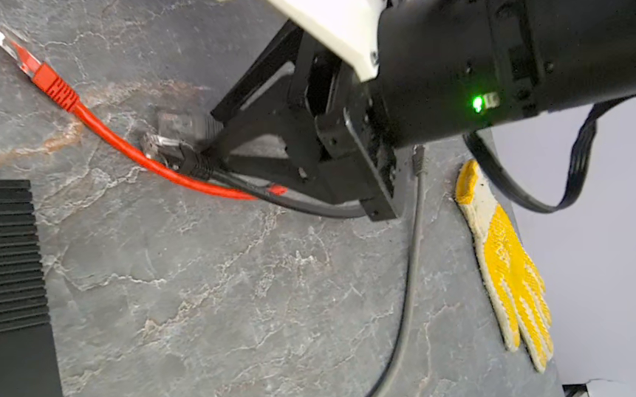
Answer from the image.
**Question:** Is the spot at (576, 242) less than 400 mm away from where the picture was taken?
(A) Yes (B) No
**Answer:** B

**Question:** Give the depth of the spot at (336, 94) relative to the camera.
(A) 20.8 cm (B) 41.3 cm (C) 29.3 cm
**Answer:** A

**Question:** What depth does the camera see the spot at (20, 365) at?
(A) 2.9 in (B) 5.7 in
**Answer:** B

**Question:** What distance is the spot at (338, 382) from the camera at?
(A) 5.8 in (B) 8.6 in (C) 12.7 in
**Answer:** C

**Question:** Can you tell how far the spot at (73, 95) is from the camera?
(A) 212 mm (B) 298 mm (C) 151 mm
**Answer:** A

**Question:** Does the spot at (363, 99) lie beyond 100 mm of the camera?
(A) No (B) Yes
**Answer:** B

